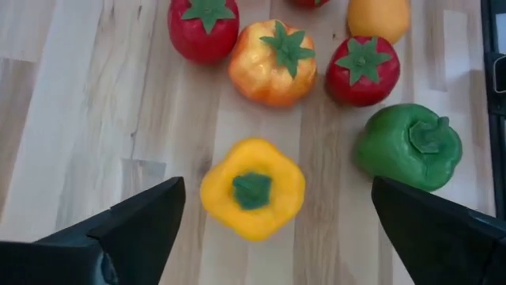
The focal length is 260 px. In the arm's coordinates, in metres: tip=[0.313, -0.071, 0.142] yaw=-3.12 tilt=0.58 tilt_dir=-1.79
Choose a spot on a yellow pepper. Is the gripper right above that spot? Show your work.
Yellow pepper: at (252, 188)
Where the gripper would land: (255, 193)
Offset right in the image ≈ -0.002 m
Offset up in the image ≈ 0.004 m
Image right, in the arm's axes = (cos(yaw), sin(yaw)) = (cos(-3.12), sin(-3.12)) = (-1.000, -0.022)
Image up, in the arm's axes = (-sin(yaw), cos(yaw)) = (0.022, -1.000)
Move = offset right × image right + offset up × image up = -0.002 × (-1.000, -0.022) + 0.004 × (0.022, -1.000) = (0.002, -0.004) m
Target = tip + move = (0.313, -0.071) + (0.002, -0.004) = (0.315, -0.075) m
Length of the move = √(0.002² + (-0.004)²) = 0.004 m
Lined up (within 0.02 m)? 0.004 < 0.02, so yes
